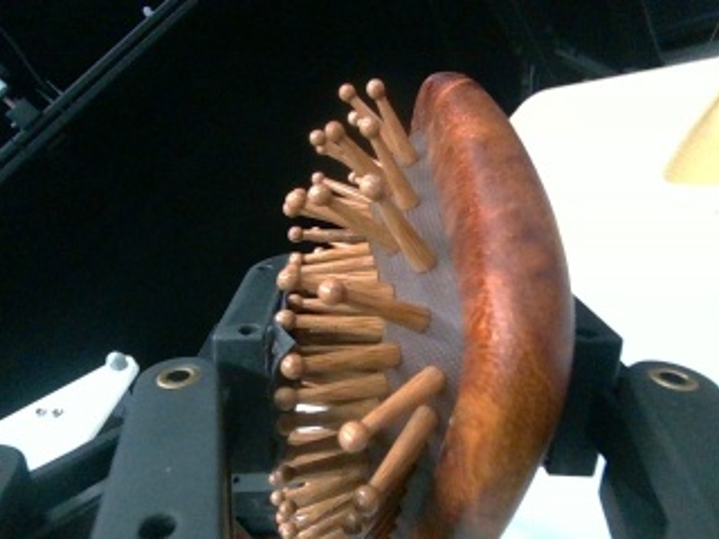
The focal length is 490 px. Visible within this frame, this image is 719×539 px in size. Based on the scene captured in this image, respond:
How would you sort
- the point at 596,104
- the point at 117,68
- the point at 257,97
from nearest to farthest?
the point at 596,104
the point at 117,68
the point at 257,97

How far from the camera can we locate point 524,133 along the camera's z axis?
1.615 ft

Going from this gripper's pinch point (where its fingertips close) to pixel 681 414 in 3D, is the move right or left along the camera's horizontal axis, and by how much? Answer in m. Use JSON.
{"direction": "right", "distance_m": 0.037}

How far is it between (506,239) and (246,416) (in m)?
0.05

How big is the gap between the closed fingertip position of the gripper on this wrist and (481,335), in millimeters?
54

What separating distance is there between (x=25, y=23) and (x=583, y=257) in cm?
101.0

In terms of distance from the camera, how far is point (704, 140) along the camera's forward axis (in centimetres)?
20.0

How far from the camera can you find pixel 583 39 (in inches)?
50.43

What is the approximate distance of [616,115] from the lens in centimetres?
44.4

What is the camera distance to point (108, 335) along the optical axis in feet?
3.29

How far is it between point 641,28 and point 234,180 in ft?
3.36

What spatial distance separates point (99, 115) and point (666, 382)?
3.396 feet

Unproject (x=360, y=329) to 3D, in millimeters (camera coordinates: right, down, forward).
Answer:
(0, 11, 95)

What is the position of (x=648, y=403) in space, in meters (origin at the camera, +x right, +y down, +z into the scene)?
(0.039, 0.018, 0.068)

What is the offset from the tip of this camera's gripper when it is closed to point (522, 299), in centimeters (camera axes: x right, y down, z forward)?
(1.4, -0.3, -5.5)

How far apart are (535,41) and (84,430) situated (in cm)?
142.1

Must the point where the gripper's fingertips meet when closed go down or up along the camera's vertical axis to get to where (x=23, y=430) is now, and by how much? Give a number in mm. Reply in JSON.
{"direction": "down", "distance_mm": 49}

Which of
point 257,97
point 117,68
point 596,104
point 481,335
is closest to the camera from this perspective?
point 481,335

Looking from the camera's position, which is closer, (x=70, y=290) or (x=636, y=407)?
(x=636, y=407)

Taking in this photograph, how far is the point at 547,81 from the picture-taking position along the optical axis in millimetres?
1370

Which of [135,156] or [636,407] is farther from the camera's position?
[135,156]

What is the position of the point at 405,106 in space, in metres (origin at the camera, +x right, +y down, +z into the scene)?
(0.116, -0.413, 1.242)

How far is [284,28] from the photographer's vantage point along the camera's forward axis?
1048 mm

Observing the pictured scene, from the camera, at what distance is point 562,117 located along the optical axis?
49.5 centimetres

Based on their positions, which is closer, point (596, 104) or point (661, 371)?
point (661, 371)

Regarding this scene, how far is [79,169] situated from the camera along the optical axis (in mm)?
909

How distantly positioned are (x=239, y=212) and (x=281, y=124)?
0.719 feet
